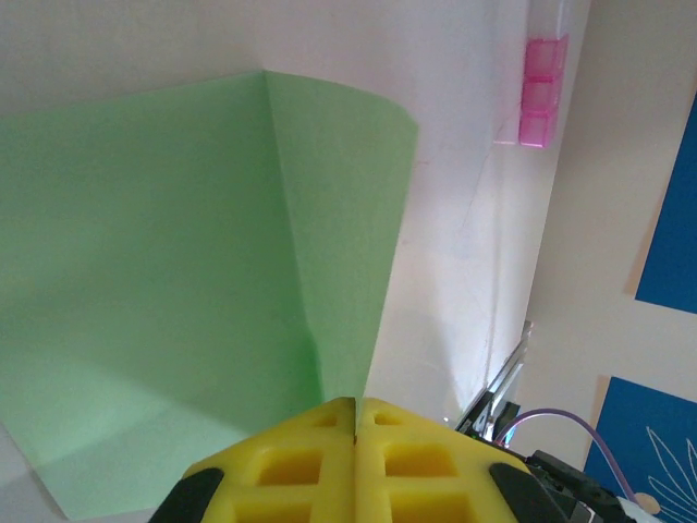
[INFO] forward reach from the gripper tips to the paper at [158, 340]: 1.2 inches
[INFO] the paper at [158, 340] sideways correction: 2.2 inches left
